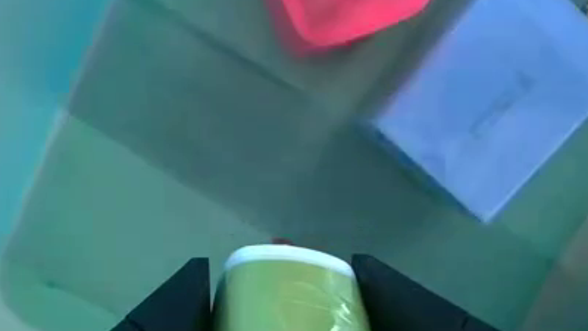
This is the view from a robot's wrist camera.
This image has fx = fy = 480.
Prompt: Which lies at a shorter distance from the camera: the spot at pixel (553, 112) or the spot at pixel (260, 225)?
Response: spot at pixel (553, 112)

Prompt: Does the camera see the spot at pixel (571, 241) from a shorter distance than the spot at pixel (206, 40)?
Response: nope

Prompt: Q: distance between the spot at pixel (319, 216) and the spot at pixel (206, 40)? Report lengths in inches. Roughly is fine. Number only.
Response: 3

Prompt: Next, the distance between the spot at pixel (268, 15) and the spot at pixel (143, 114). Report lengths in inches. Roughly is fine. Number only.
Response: 2

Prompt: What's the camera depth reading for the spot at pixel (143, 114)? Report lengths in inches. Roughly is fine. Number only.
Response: 6

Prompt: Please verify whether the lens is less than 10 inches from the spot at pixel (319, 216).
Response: yep

